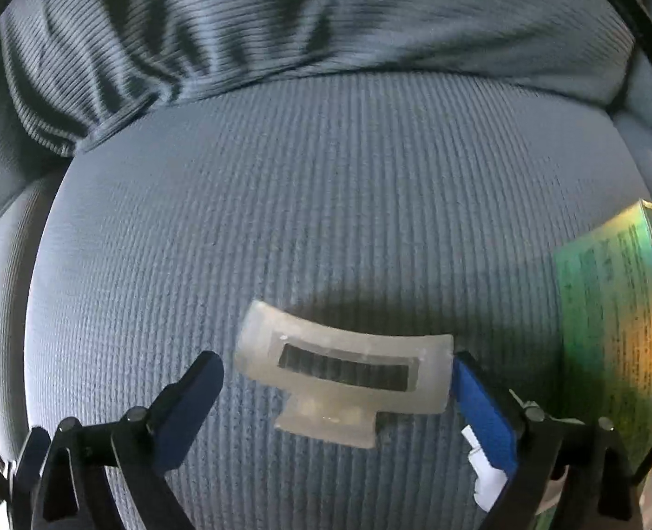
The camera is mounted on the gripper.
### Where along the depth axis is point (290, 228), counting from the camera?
That's 14.9 cm.

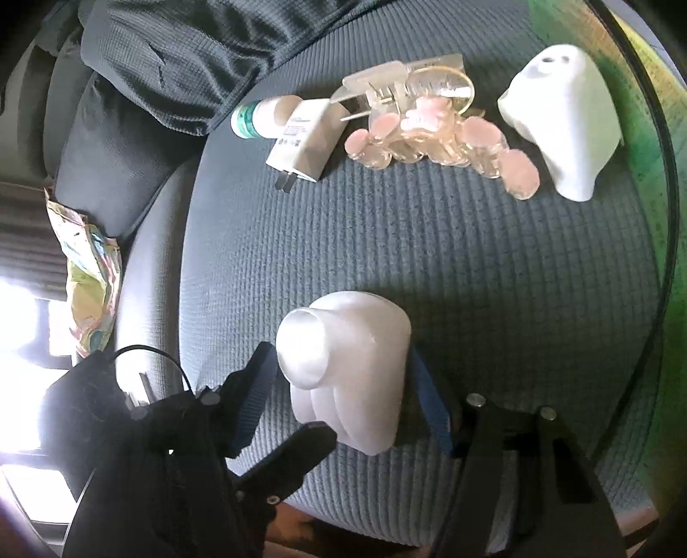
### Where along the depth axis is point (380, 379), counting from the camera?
That's 10.8 cm.

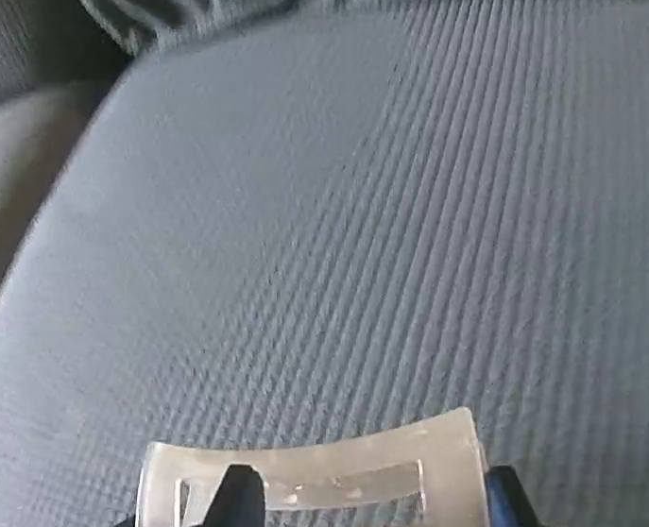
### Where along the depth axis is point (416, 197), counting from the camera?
That's 25.0 cm.

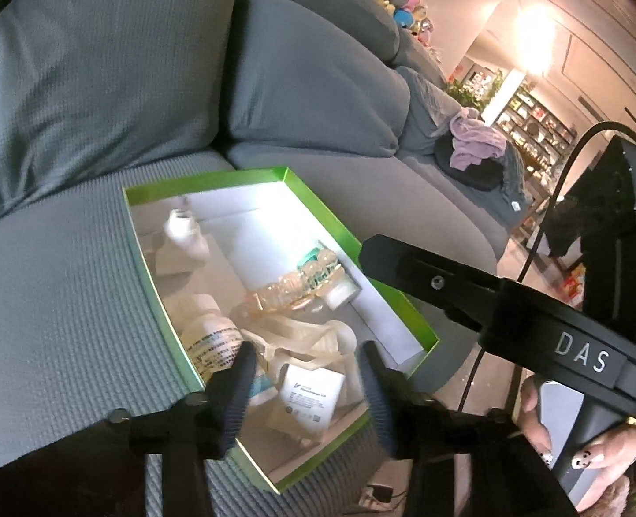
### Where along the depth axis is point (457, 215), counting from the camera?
That's 78.3 cm.

